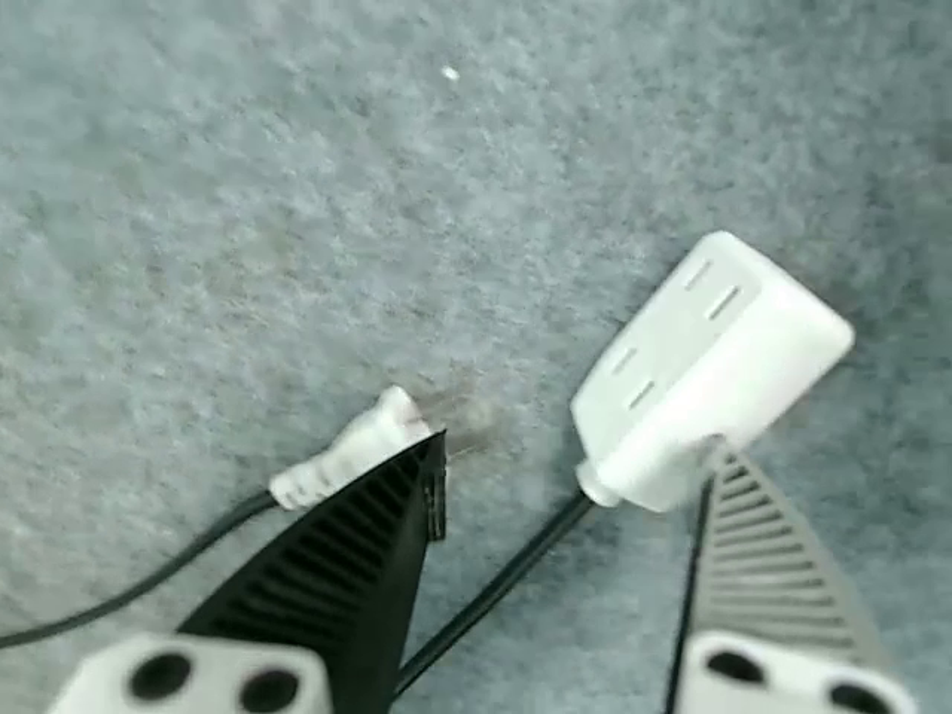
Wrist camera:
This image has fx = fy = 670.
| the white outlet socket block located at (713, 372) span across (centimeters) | 3 |
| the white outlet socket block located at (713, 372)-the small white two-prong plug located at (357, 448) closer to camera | white outlet socket block |
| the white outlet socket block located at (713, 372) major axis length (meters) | 0.05 |
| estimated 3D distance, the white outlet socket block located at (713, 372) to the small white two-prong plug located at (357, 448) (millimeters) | 75 |
